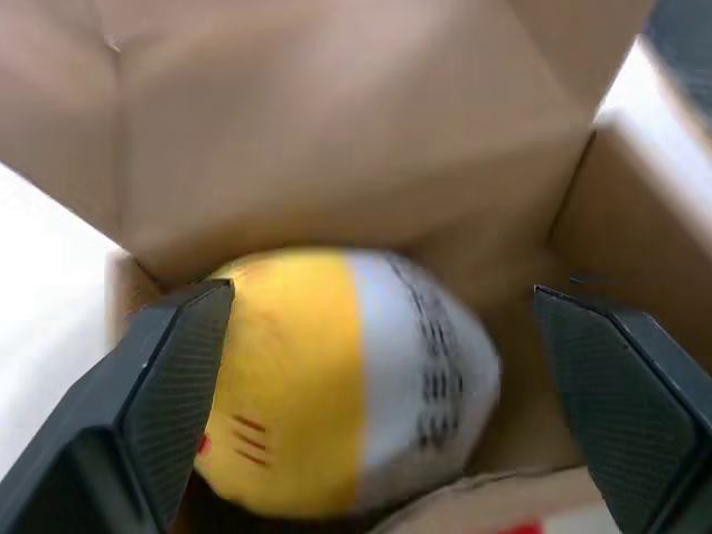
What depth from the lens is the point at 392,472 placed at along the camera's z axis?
0.359 ft

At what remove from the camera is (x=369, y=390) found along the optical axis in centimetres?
10.2

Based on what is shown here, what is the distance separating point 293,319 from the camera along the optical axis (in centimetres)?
10.2

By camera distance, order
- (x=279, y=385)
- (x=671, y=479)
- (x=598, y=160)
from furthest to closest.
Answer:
(x=598, y=160)
(x=279, y=385)
(x=671, y=479)

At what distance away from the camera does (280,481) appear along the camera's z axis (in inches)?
4.03

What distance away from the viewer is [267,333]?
3.96 inches

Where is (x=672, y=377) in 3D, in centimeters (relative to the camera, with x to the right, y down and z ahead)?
(4.5, 1.6, 6.2)

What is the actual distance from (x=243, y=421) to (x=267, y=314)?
0.03 metres

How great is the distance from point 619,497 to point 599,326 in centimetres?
2.8

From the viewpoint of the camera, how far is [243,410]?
3.90 inches

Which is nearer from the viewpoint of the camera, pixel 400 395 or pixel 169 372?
pixel 169 372

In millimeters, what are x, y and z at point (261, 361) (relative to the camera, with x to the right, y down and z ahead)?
(-21, 21, 99)

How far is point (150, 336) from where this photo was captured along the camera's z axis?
6.8 cm

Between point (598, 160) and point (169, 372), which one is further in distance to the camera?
point (598, 160)

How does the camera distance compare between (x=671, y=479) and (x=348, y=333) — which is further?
(x=348, y=333)

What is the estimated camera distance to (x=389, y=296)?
0.11m

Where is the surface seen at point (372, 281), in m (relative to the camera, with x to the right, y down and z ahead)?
(0.004, 0.004, 0.114)

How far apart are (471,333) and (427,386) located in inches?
0.96

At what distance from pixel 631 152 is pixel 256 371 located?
12.2 centimetres

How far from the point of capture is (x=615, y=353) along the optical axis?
7.1 centimetres

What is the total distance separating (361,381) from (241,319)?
0.03 meters

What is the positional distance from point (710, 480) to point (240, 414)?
0.276 feet

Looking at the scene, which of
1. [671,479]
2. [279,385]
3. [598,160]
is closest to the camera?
[671,479]
